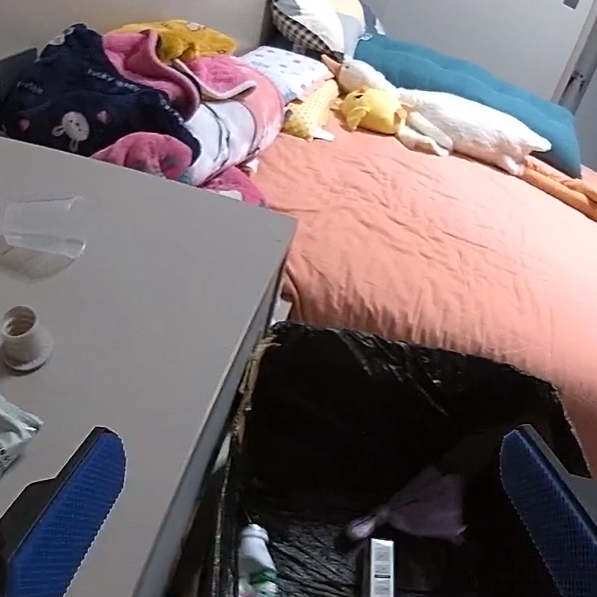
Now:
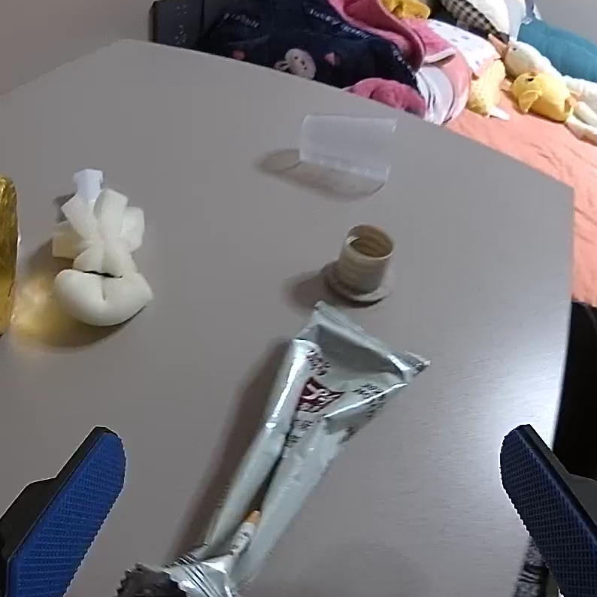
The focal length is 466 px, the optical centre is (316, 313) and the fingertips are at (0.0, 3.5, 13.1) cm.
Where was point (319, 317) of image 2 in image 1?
out of view
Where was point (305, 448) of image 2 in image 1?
out of view
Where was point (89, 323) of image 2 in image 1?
out of view
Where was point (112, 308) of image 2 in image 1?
out of view
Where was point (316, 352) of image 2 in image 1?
out of view
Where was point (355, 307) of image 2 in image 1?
[18, 376]
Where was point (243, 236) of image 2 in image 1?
out of view
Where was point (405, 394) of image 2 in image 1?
[37, 446]
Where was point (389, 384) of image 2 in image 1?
[10, 441]
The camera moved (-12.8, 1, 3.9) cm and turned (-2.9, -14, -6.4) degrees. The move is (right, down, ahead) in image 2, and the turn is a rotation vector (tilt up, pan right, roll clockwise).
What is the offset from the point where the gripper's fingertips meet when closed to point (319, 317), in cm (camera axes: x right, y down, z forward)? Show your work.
Match in image 1: out of view, so can't triangulate
Estimated depth ≈ 18.3 cm
Right of the camera = (x - centre x) · depth / focal length = (319 - 316) · 18.3 / 466 = 0.1 cm
Down from the camera = (y - centre y) · depth / focal length = (317 - 313) · 18.3 / 466 = 0.2 cm
Offset = (right, down, depth) - fingertips = (0.1, 0.2, 18.3) - (0.0, 3.5, 13.1) = (0.1, -3.3, 5.2) cm
Would the fingertips close on that exact spot? no
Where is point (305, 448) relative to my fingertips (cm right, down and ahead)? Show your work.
Match in image 1: out of view, so can't triangulate
Estimated depth ≈ 14.8 cm
Right of the camera = (x - centre x) · depth / focal length = (305 - 316) · 14.8 / 466 = -0.3 cm
Down from the camera = (y - centre y) · depth / focal length = (448 - 313) · 14.8 / 466 = 4.3 cm
Offset = (right, down, depth) - fingertips = (-0.3, 4.3, 14.8) - (0.0, 3.5, 13.1) = (-0.3, 0.8, 1.7) cm
Would the fingertips close on that exact spot? maybe
